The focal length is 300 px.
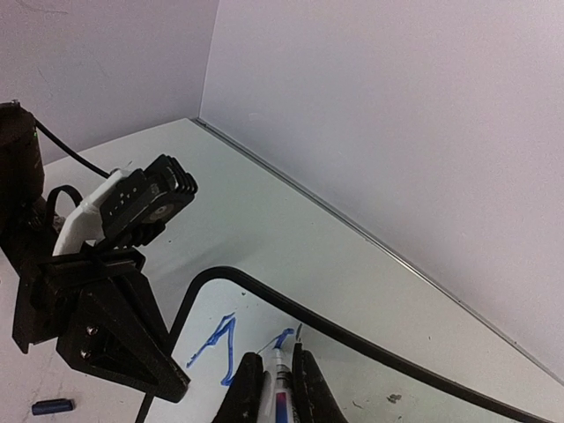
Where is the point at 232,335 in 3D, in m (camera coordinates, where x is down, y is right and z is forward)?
(0.060, -0.021, 0.139)

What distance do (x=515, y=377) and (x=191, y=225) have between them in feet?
1.87

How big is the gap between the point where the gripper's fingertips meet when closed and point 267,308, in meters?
0.04

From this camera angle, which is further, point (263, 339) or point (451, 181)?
point (451, 181)

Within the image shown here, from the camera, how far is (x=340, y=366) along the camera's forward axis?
0.13 m

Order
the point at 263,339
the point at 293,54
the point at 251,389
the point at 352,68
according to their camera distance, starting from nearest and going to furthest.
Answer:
the point at 251,389, the point at 263,339, the point at 352,68, the point at 293,54

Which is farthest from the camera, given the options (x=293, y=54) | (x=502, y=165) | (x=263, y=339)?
(x=293, y=54)

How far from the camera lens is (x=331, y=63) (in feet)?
1.49

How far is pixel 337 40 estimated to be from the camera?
1.416 feet

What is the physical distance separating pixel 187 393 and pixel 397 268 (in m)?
0.40

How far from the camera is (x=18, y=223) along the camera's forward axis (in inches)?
6.27

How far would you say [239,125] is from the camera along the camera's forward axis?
0.64m

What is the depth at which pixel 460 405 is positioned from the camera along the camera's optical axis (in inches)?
4.46

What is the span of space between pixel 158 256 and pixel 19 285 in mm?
244

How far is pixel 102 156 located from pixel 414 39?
0.55m

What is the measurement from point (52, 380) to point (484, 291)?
0.62 metres

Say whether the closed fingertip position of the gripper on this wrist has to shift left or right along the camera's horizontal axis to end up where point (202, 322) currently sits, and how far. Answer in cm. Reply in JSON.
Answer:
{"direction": "left", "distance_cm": 3.9}

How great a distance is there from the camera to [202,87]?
665 mm

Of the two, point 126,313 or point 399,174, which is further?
point 399,174

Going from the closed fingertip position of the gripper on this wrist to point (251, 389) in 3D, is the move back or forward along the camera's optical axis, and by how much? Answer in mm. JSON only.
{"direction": "back", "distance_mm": 25}

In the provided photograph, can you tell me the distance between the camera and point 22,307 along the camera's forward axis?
0.404 ft

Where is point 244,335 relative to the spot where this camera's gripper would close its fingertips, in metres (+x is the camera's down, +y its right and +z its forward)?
(0.008, -0.017, 0.044)

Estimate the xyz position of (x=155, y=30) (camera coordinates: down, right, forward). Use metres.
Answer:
(-0.346, -0.227, 0.474)

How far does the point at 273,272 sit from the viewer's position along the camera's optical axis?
398 millimetres

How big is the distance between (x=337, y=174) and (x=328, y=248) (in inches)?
5.81

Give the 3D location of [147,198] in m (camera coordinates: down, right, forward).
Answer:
(-0.007, -0.063, 0.140)

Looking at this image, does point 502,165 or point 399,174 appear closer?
point 502,165
